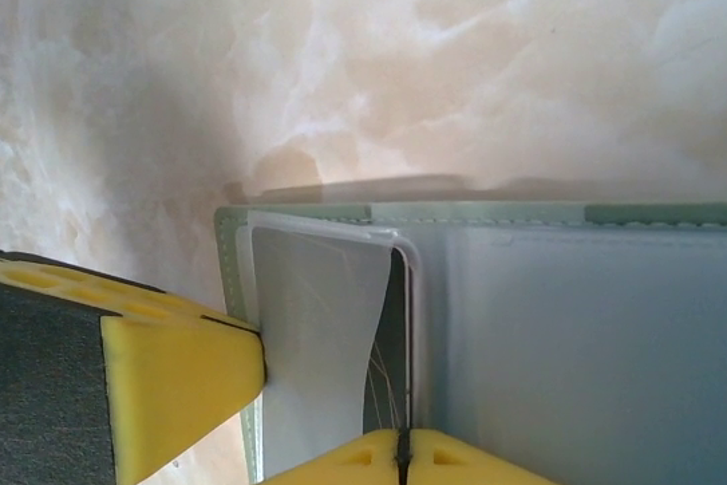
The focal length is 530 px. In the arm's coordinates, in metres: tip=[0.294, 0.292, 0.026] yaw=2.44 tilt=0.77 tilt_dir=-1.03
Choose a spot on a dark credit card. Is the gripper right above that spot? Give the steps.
Dark credit card: pixel (394, 334)
Where the gripper would land: (450, 428)
Offset right in the picture ≈ -0.013 m
Offset up in the picture ≈ 0.017 m
Picture right, in the arm's axes = (cos(yaw), sin(yaw)) = (cos(2.44), sin(2.44)) = (-0.764, 0.645)
Picture up, in the arm's axes = (-sin(yaw), cos(yaw)) = (-0.645, -0.764)
Move = offset right × picture right + offset up × picture up = -0.013 × (-0.764, 0.645) + 0.017 × (-0.645, -0.764) = (-0.001, -0.021) m
Goal = tip + move = (0.294, 0.292) + (-0.001, -0.021) = (0.293, 0.271) m
Distance to move = √((-0.001)² + (-0.021)²) = 0.021 m
Lined up (within 0.02 m)? 0.021 ≥ 0.02, so no
